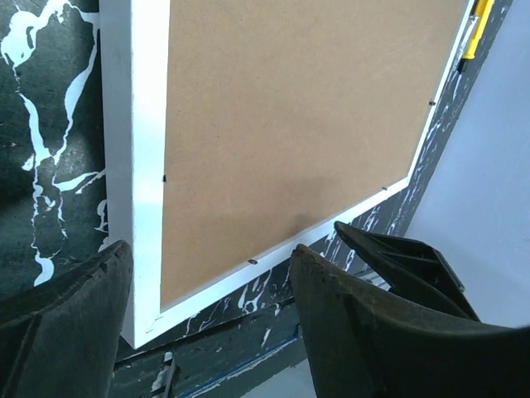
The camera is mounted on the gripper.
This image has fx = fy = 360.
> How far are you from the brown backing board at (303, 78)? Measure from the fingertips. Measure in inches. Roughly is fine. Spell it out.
Six inches.
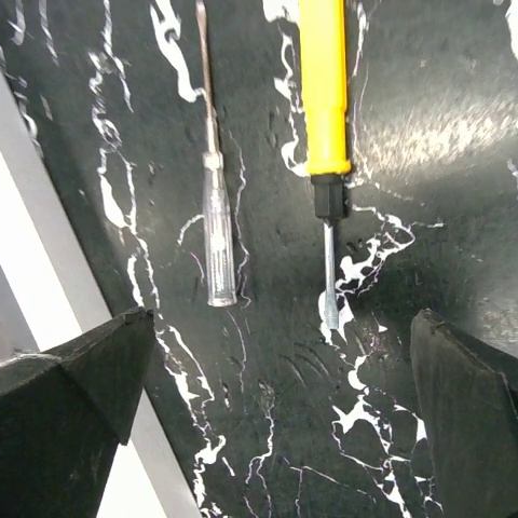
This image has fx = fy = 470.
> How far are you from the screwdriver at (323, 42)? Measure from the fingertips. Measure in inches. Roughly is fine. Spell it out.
Four inches.
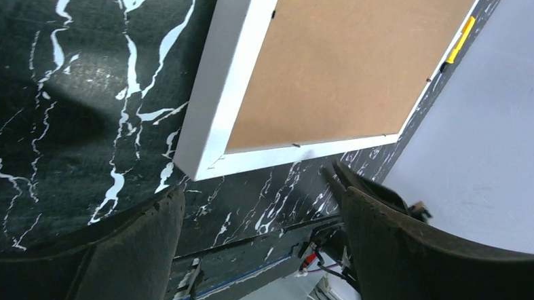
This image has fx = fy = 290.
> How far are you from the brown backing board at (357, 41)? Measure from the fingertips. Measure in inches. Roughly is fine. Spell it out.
Seven inches.
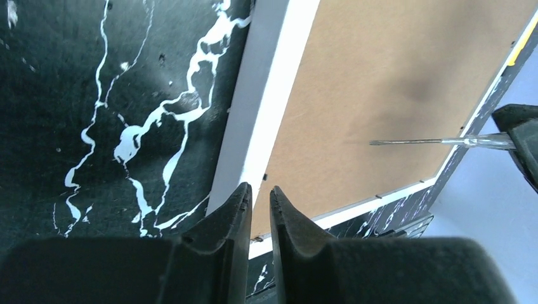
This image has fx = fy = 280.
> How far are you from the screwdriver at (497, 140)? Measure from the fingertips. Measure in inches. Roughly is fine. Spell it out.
Seven inches.
